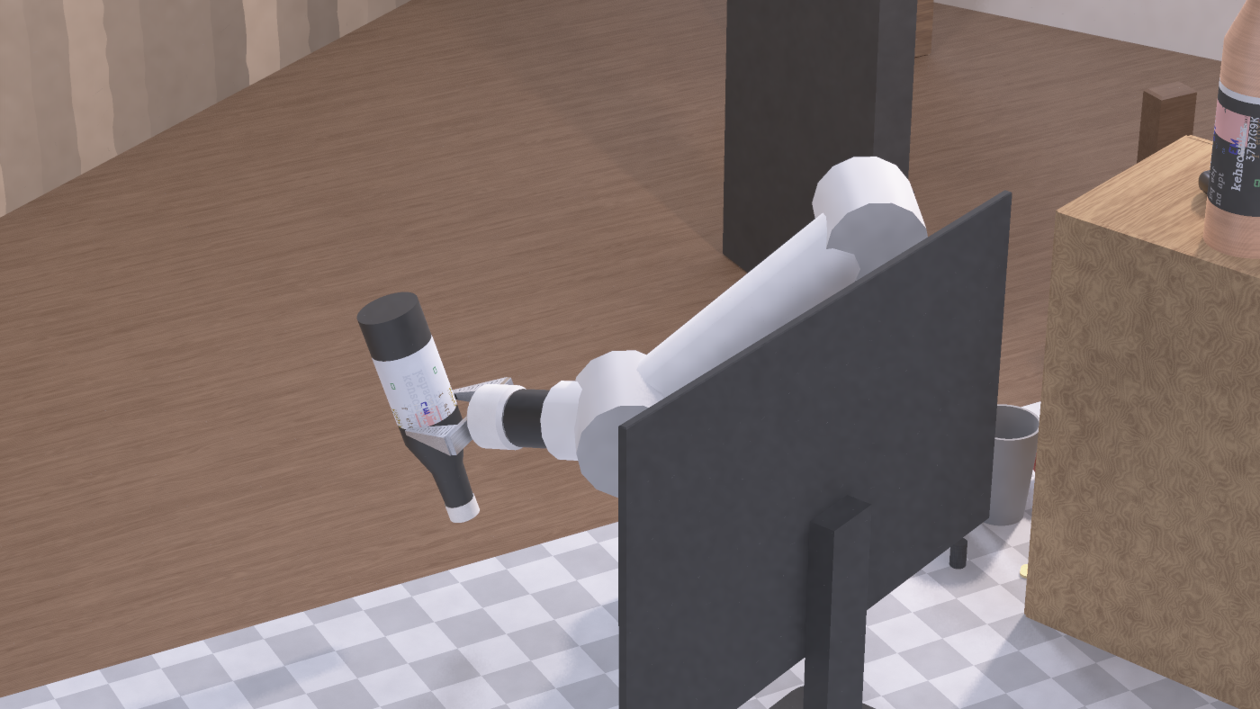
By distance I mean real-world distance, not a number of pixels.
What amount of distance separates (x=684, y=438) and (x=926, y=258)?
13.20 inches

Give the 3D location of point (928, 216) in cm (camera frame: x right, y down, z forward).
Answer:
(56.5, -26.2, 528.7)

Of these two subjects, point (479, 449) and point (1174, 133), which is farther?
point (479, 449)

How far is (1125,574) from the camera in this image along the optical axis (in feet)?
8.561

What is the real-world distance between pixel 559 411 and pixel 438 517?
72.16 inches

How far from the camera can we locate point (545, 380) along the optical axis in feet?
15.461

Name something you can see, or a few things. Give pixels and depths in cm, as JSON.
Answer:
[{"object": "cap", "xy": [958, 554], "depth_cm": 278.1}]

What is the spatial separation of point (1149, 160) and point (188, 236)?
291.0 centimetres

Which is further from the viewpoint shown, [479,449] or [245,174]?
[245,174]

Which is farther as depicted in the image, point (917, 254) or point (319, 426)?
point (319, 426)

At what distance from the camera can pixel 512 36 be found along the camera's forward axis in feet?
20.025

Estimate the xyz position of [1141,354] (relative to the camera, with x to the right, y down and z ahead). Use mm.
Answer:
(459, 0, 2504)

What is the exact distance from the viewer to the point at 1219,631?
2559 millimetres

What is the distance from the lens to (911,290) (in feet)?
7.729

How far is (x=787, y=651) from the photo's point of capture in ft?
7.782

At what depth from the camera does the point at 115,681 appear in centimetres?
261.5

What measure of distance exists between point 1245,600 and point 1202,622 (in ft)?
0.185

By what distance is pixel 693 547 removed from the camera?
220.1 cm
